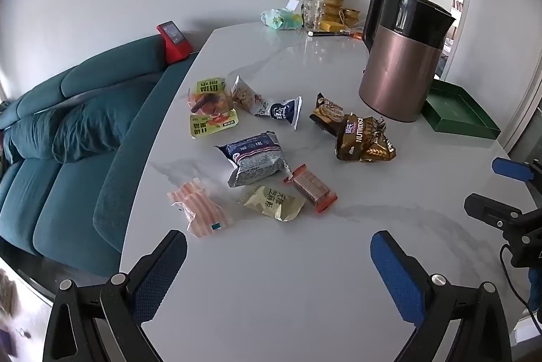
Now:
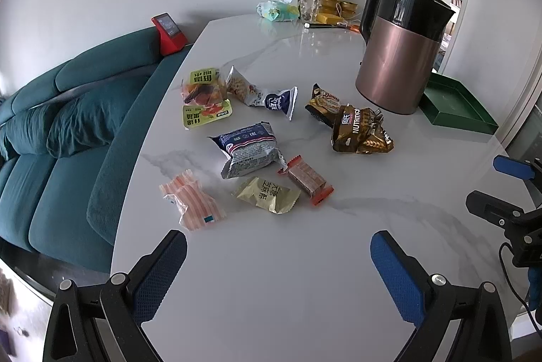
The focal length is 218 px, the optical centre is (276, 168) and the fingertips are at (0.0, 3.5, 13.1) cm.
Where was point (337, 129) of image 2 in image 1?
[340, 138]
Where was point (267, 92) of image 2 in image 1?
[272, 102]
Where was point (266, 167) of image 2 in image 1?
[272, 176]
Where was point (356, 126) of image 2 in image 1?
[359, 135]
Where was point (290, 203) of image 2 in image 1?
[295, 211]
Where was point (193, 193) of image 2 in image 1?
[201, 201]
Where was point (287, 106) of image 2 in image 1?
[292, 116]
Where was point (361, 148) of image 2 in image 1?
[364, 156]
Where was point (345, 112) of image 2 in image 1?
[349, 121]
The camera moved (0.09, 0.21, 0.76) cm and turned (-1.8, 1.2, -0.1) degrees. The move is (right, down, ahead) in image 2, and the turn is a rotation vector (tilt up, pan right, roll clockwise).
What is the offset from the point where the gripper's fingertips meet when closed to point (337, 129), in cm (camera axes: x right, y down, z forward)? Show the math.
Same point in image 1: (340, 138)
Lens distortion: small
Without the rotation = (340, 138) rotated by (1.8, -1.2, 0.1) degrees = (335, 131)
Disparity in x = 335 - 337 = -2 px, too small to triangulate
Estimated depth: about 28.0 cm
Right of the camera: about 8.1 cm
Down from the camera: about -5.2 cm
Offset = (right, down, depth) - fingertips = (8.1, -5.2, 28.0) - (0.0, 3.5, 13.1) = (8.1, -8.7, 14.9) cm
If I closed now, would that point be between the fingertips? no
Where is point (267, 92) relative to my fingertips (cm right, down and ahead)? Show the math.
Same point in image 1: (272, 102)
Lens distortion: small
Without the rotation = (272, 102) rotated by (1.8, -1.2, 0.1) degrees = (267, 94)
Disparity in y = 94 - 92 = 2 px, too small to triangulate
Estimated depth: about 32.7 cm
Right of the camera: about -1.4 cm
Down from the camera: about -11.9 cm
Offset = (right, down, depth) - fingertips = (-1.4, -11.9, 32.7) - (0.0, 3.5, 13.1) = (-1.4, -15.4, 19.6) cm
If I closed now, would that point be between the fingertips? no
